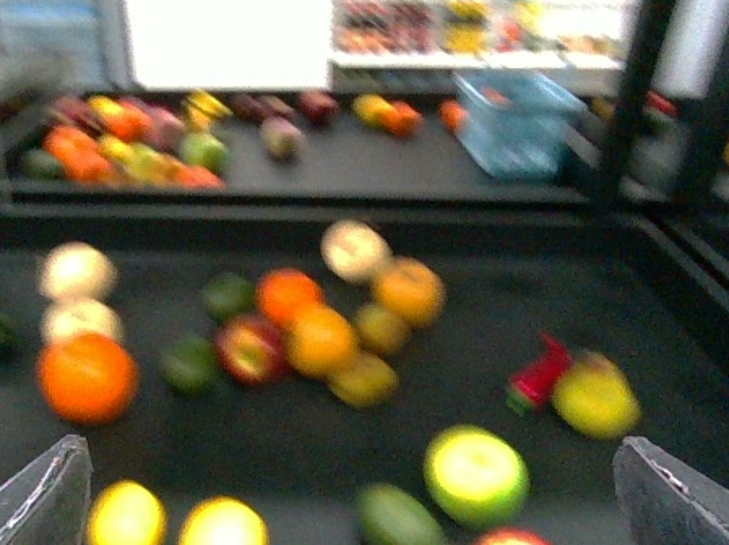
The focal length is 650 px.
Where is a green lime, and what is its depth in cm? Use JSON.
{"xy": [226, 296], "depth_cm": 87.7}
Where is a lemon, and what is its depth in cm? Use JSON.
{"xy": [223, 539], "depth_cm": 52.8}
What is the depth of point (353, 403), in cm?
74.3
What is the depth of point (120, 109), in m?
1.42
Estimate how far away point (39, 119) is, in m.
1.40
